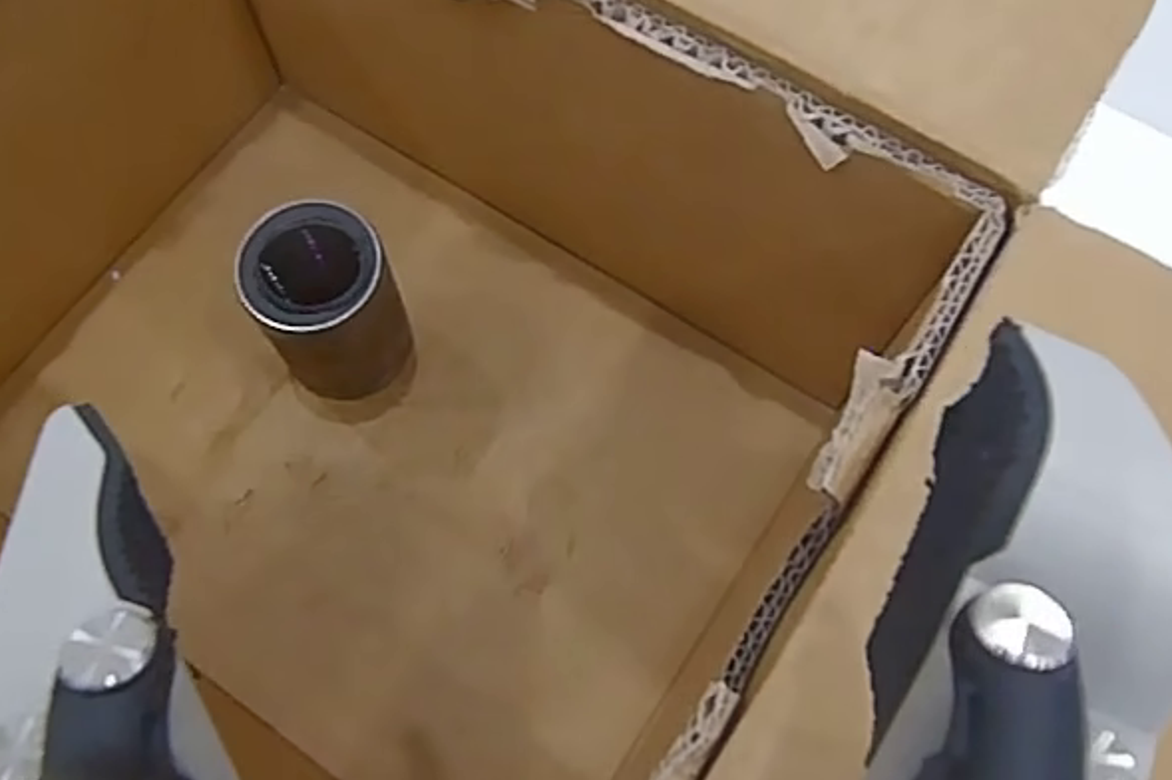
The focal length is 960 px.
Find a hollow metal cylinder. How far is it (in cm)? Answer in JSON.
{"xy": [353, 325], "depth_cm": 32.0}
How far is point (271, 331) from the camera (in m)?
0.314
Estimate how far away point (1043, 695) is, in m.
0.073
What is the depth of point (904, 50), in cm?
23.9
